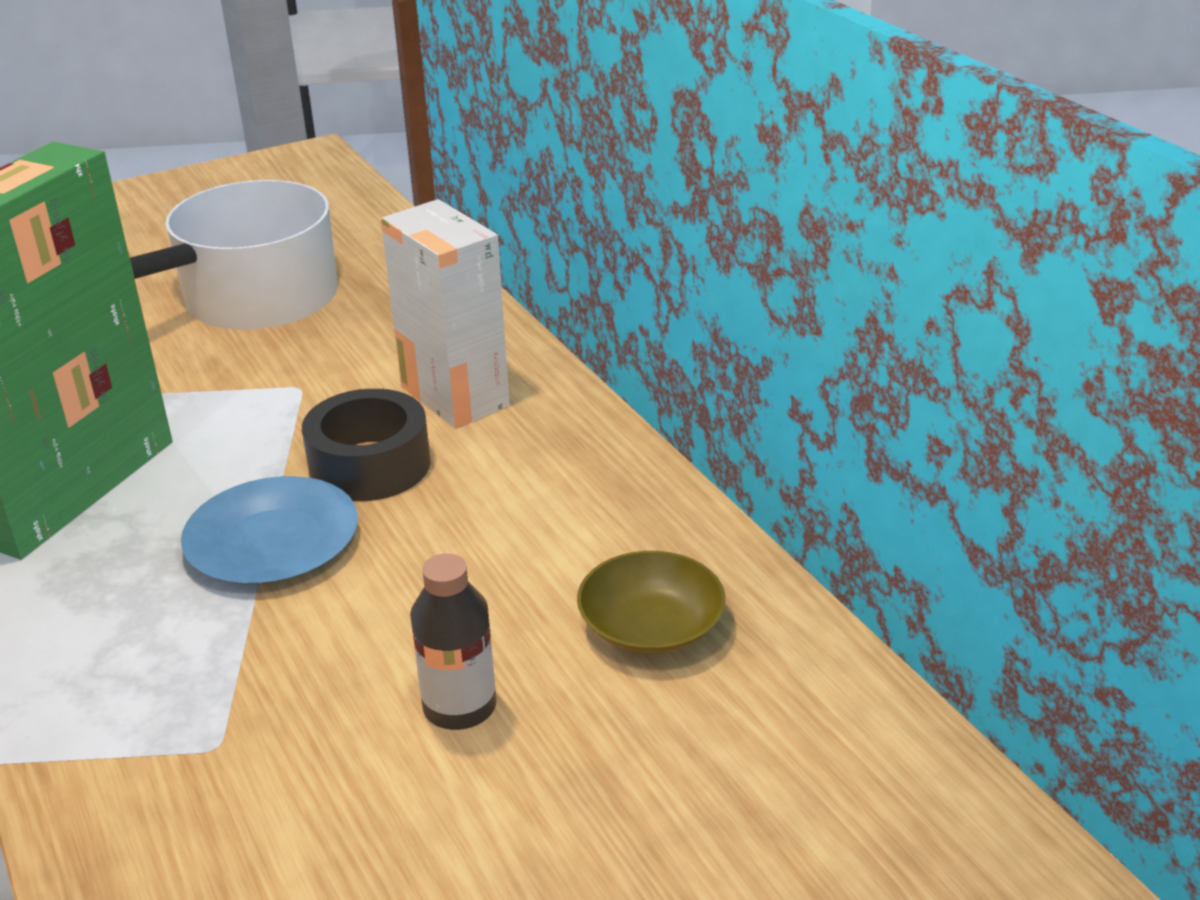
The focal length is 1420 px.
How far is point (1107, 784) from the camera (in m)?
1.10
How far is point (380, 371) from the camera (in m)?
1.41
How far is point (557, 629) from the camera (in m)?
1.09
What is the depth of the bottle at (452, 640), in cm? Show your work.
True size ≈ 5.2 cm
Edges: (414, 646), (490, 636)
Apparent size = √((490 − 414)² + (646 − 636)²) = 77 px
Depth = focal length × true size / apparent size = 1420 × 5.2 / 77 = 95.9 cm
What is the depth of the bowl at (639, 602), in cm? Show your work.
True size ≈ 11.3 cm
Edges: (577, 602), (725, 602)
Apparent size = 725 − 577 = 148 px
Depth = focal length × true size / apparent size = 1420 × 11.3 / 148 = 108.4 cm
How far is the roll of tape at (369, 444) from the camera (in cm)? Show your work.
True size ≈ 10.4 cm
Edges: (305, 451), (427, 438)
Apparent size = √((427 − 305)² + (451 − 438)²) = 123 px
Depth = focal length × true size / apparent size = 1420 × 10.4 / 123 = 120.1 cm
